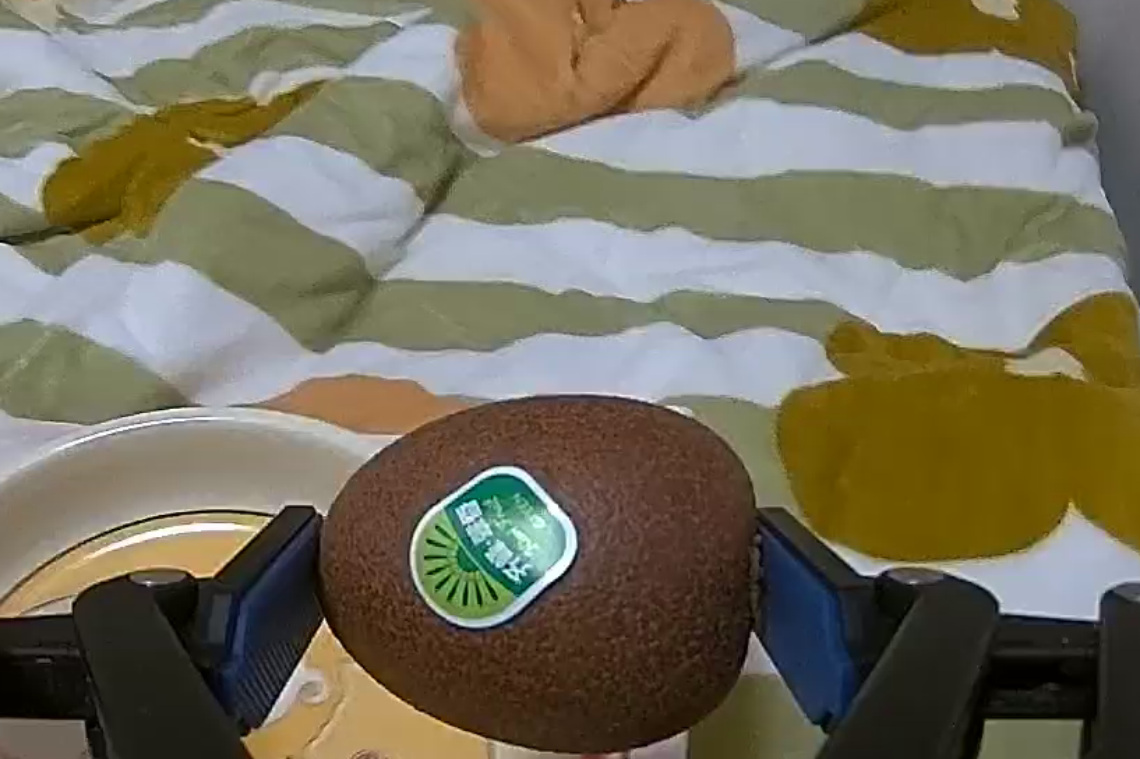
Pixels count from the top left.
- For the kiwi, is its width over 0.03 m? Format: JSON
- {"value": true}
